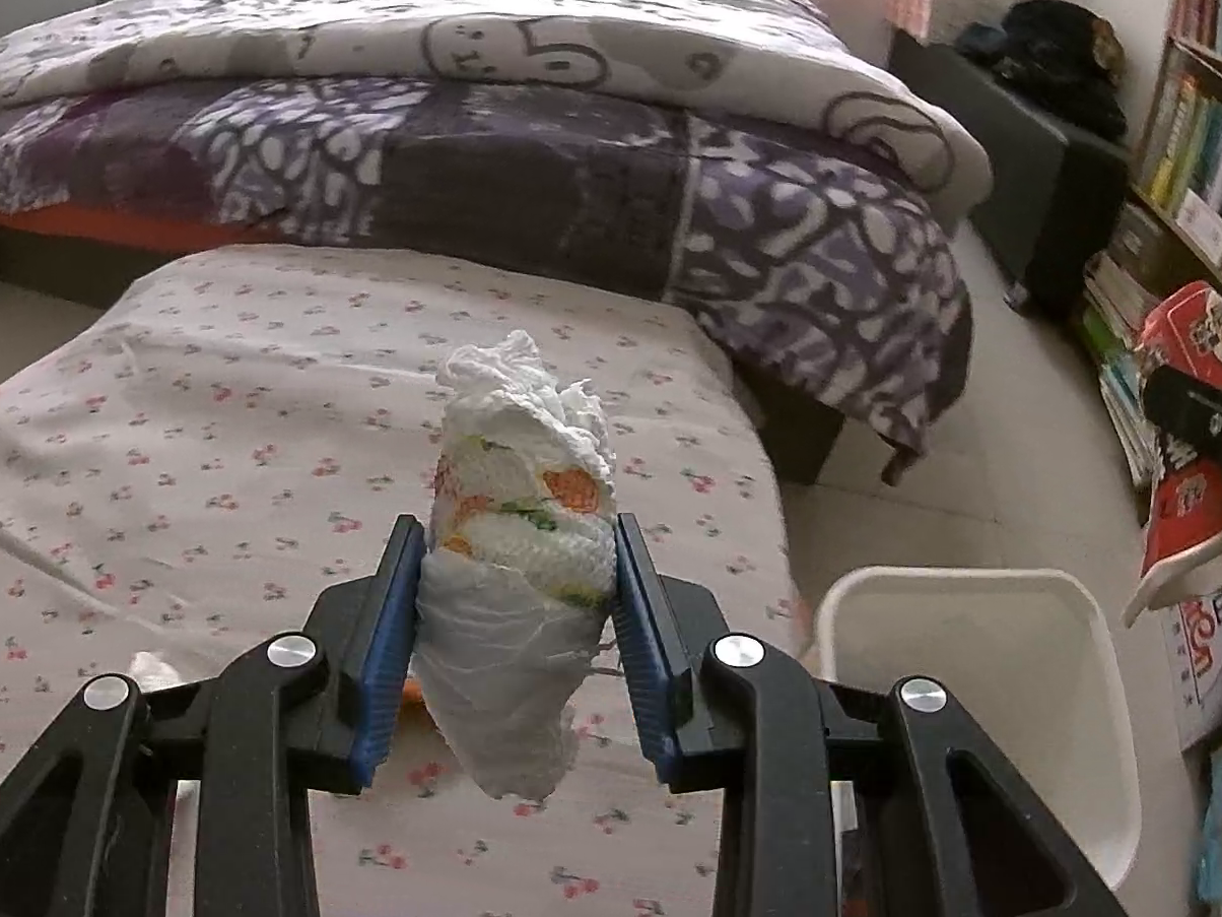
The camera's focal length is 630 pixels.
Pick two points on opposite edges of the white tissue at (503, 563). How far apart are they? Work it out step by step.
Physical span ≈ 3.2 cm
Opposite edges: (427, 556), (614, 574)
Apparent span = √((614 − 427)² + (574 − 556)²) = 188 px
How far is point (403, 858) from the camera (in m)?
0.197
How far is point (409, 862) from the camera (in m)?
0.196
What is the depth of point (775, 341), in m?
0.487
